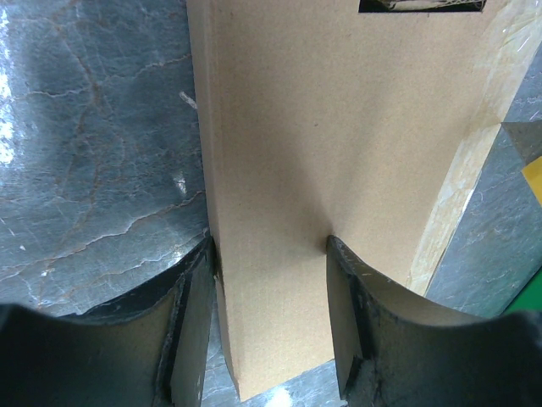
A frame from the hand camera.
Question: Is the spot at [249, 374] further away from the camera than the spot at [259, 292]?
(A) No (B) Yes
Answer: B

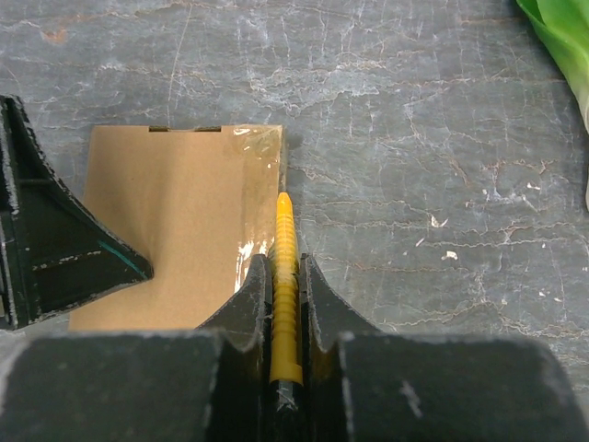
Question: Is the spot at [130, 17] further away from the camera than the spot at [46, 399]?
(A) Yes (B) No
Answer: A

